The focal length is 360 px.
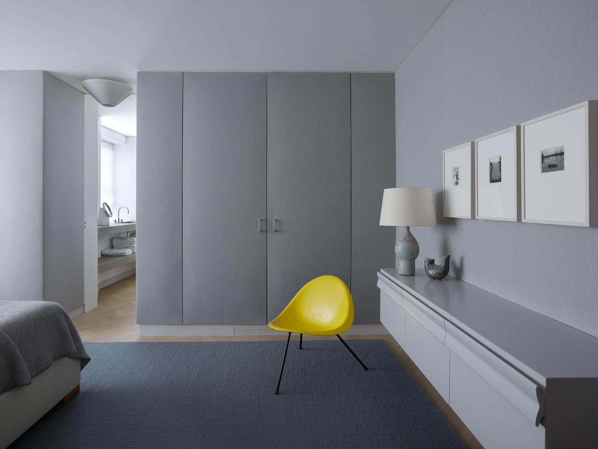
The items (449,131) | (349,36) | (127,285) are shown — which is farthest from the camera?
(127,285)

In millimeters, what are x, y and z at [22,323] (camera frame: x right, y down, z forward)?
(-1522, 547, 1923)

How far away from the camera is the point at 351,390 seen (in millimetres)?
2480

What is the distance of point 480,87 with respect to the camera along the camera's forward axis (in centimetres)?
209

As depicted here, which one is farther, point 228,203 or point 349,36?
point 228,203

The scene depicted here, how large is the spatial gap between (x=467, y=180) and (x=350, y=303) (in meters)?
1.18

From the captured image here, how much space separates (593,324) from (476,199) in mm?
936

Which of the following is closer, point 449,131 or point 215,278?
point 449,131

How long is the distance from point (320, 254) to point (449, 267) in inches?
55.5

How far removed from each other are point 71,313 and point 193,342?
5.57ft

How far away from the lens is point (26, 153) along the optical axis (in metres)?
3.52

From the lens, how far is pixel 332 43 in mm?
3041

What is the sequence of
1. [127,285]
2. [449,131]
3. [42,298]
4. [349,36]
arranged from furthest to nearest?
1. [127,285]
2. [42,298]
3. [349,36]
4. [449,131]

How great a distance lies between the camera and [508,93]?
6.05ft

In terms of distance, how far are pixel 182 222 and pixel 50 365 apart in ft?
5.77

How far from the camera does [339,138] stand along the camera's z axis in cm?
359

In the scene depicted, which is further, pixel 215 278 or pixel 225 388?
pixel 215 278

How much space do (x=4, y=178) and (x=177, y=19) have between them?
2.45 metres

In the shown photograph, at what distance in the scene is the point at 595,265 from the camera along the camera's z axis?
1.35 meters

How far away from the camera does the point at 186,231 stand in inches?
140

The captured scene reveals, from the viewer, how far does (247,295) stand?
357cm

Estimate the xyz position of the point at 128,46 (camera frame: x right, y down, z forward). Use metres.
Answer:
(-1.48, -1.54, 3.06)

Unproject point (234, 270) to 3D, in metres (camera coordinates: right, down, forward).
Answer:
(-0.65, 0.46, 3.56)
